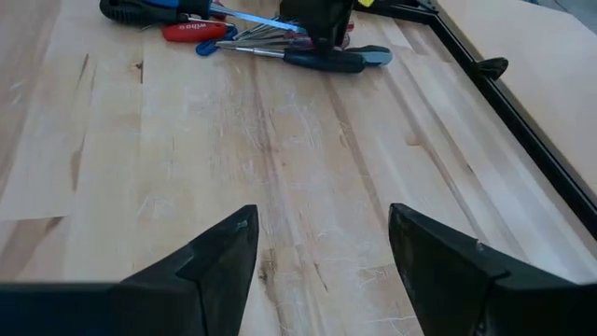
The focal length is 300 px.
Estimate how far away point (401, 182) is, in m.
0.35
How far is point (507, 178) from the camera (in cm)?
41.3
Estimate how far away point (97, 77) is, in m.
0.30
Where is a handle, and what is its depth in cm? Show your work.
Pixel: (334, 62)
Edges: (283, 58), (364, 63)
Apparent size = √((364 - 283)² + (63 - 58)²) = 81 px
True size ≈ 11.2 cm
Depth = focal length · true size / apparent size = 300 · 11.2 / 81 = 41.5 cm
